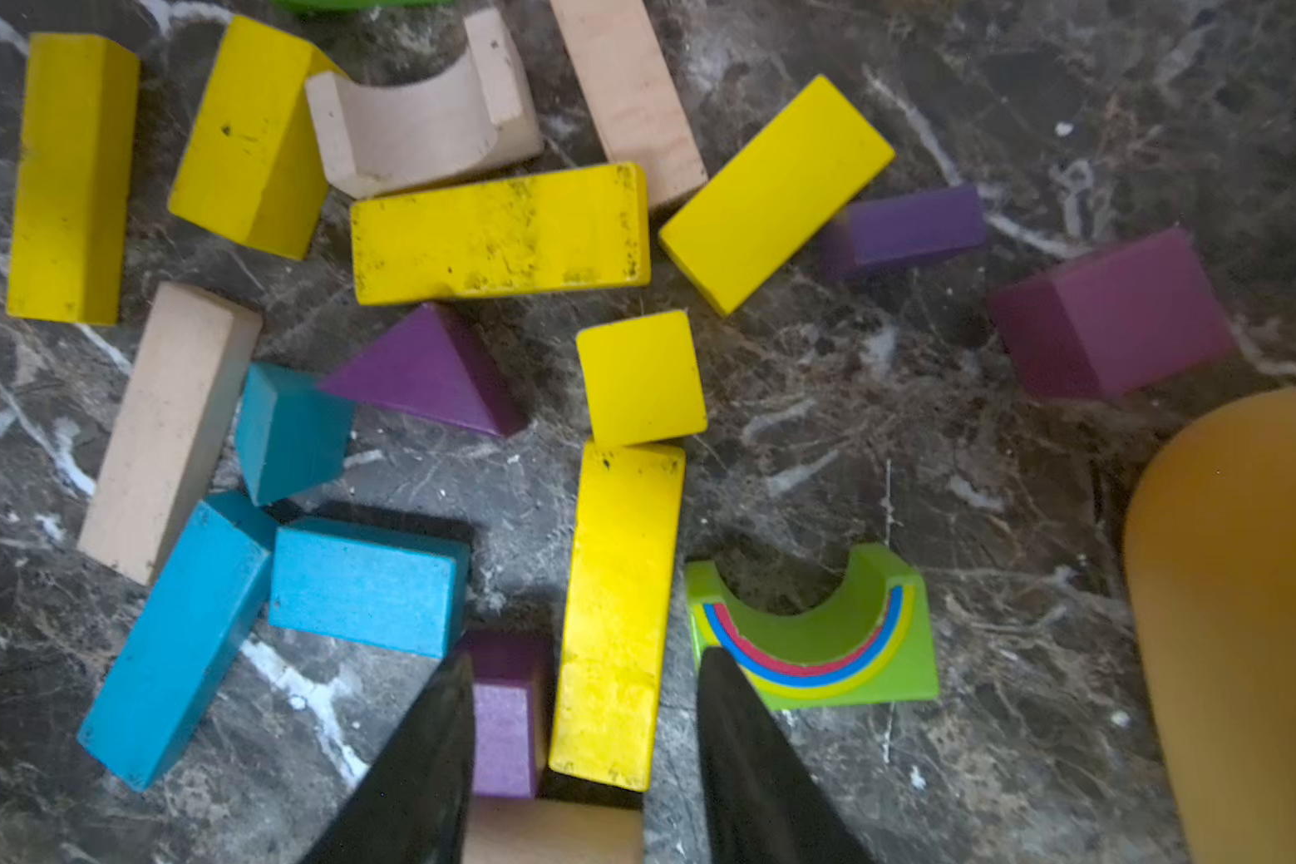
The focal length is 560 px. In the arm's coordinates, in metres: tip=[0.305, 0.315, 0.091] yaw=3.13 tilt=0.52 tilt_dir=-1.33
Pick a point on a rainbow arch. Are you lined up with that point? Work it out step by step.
Rainbow arch: pixel (817, 644)
Going straight down, the gripper lands at: (619, 560)
Gap right in the image ≈ 0.053 m
Gap up in the image ≈ -0.017 m
Image right, in the arm's axes = (cos(yaw), sin(yaw)) = (cos(3.13), sin(3.13)) = (-1.000, 0.012)
Image up, in the arm's axes = (-sin(yaw), cos(yaw)) = (-0.012, -1.000)
Move = gap right × image right + gap up × image up = 0.053 × (-1.000, 0.012) + (-0.017) × (-0.012, -1.000) = (-0.053, 0.018) m
New position = tip + move = (0.305, 0.315) + (-0.053, 0.018) = (0.252, 0.333) m
Length of the move = √((-0.053)² + 0.018²) = 0.056 m
Lined up (within 0.02 m)? 0.056 ≥ 0.02, so no
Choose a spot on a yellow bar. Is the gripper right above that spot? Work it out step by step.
Yellow bar: pixel (618, 609)
Going straight down, the gripper lands at: (619, 560)
Gap right in the image ≈ 0.000 m
Gap up in the image ≈ -0.014 m
Image right, in the arm's axes = (cos(yaw), sin(yaw)) = (cos(3.13), sin(3.13)) = (-1.000, 0.012)
Image up, in the arm's axes = (-sin(yaw), cos(yaw)) = (-0.012, -1.000)
Move = gap right × image right + gap up × image up = 0.000 × (-1.000, 0.012) + (-0.014) × (-0.012, -1.000) = (0.000, 0.014) m
New position = tip + move = (0.305, 0.315) + (0.000, 0.014) = (0.305, 0.329) m
Length of the move = √(0.000² + 0.014²) = 0.014 m
Lined up (within 0.02 m)? 0.014 < 0.02, so yes
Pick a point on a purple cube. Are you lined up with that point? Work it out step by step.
Purple cube: pixel (509, 710)
Going straight down, the gripper lands at: (619, 560)
Gap right in the image ≈ -0.028 m
Gap up in the image ≈ -0.035 m
Image right, in the arm's axes = (cos(yaw), sin(yaw)) = (cos(3.13), sin(3.13)) = (-1.000, 0.012)
Image up, in the arm's axes = (-sin(yaw), cos(yaw)) = (-0.012, -1.000)
Move = gap right × image right + gap up × image up = -0.028 × (-1.000, 0.012) + (-0.035) × (-0.012, -1.000) = (0.028, 0.035) m
New position = tip + move = (0.305, 0.315) + (0.028, 0.035) = (0.333, 0.350) m
Length of the move = √(0.028² + 0.035²) = 0.045 m
Lined up (within 0.02 m)? 0.045 ≥ 0.02, so no
